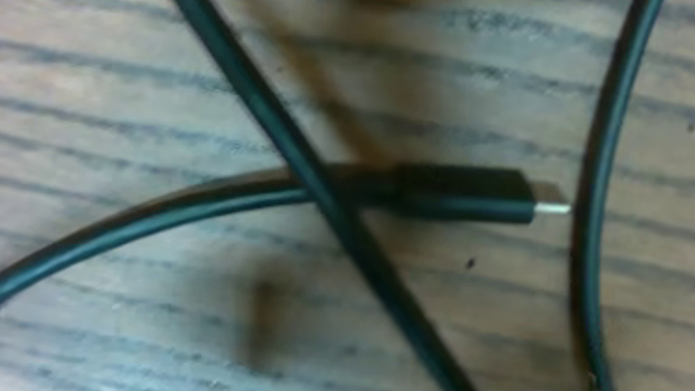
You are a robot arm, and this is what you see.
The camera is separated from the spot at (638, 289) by 0.109 metres.
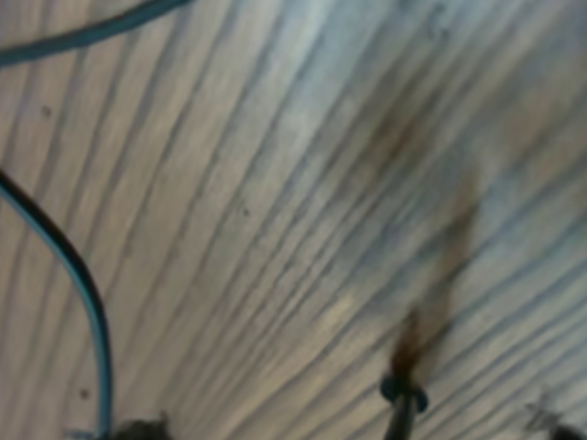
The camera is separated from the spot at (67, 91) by 0.166 metres.
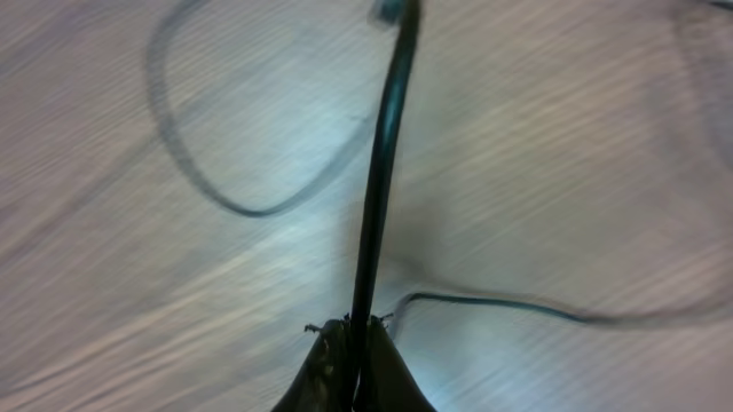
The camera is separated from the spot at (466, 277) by 0.283 metres.
